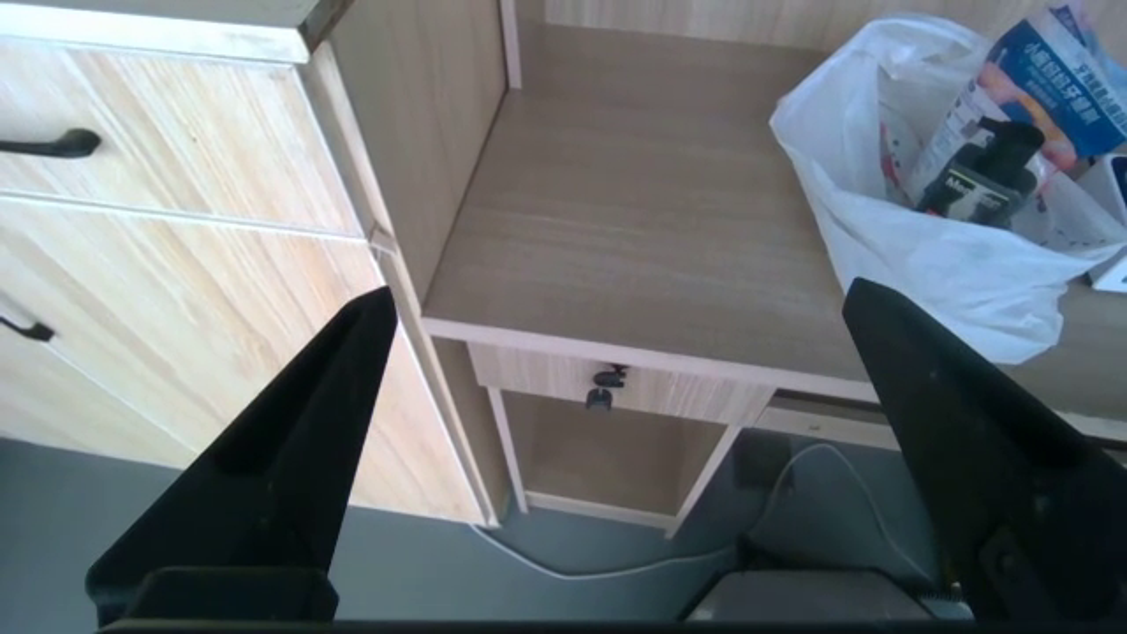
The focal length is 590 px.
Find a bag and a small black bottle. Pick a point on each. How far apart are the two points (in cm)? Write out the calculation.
Bag: at (983, 275), depth ≈ 42.2 cm
Small black bottle: at (979, 191), depth ≈ 45.8 cm
Offset in the image plane ≈ 7.4 cm
Depth offset = 45.8 − 42.2 = 3.6 cm
Total distance = √(offset in the image plane² + depth offset²) = √(7.4² + 3.6²) = 8.2 cm
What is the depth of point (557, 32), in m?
0.733
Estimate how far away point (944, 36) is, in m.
0.522
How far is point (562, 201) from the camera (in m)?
0.568
